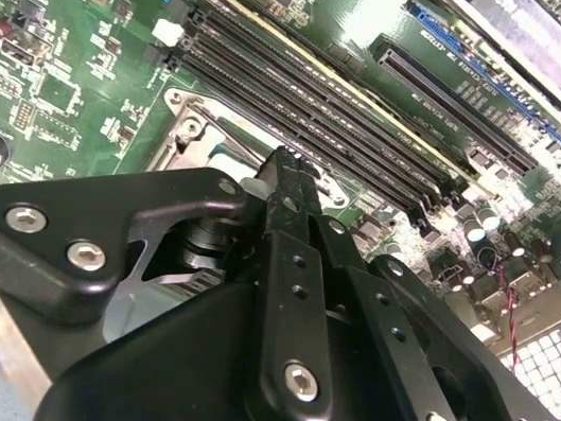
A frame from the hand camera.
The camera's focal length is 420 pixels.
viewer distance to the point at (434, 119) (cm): 18.7
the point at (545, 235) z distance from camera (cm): 22.6
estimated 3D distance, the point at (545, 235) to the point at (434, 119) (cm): 9.7
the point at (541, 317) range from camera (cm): 22.2
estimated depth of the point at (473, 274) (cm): 24.1
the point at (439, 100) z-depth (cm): 17.1
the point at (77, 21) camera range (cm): 16.3
